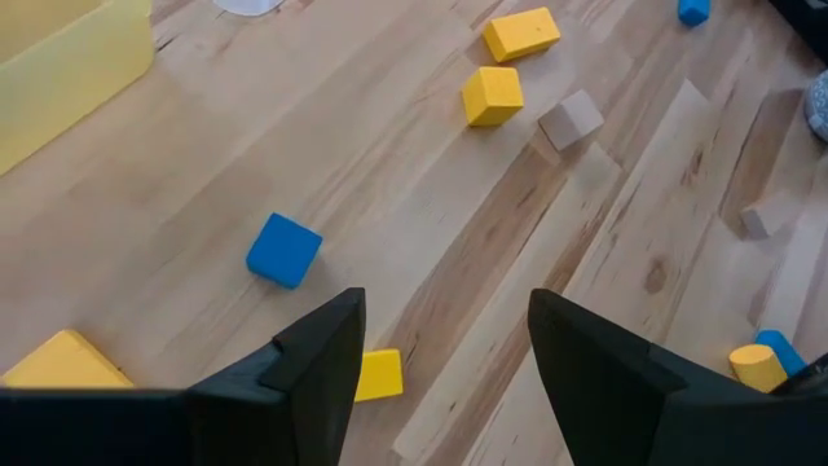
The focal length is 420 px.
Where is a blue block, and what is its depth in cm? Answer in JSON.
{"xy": [769, 337], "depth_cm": 35.3}
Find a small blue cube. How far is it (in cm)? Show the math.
Position in the image: (286, 246)
Endpoints: (269, 277), (298, 224)
Size in pixels = sqrt((298 - 269)^2 + (277 - 224)^2) = 60 px
Physical size ≈ 3.1 cm
Depth = focal length * physical size / size in pixels = 420 * 3.1 / 60 = 21.7 cm
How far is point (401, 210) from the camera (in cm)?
27.6
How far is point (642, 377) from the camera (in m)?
0.065
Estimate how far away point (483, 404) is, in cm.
26.8
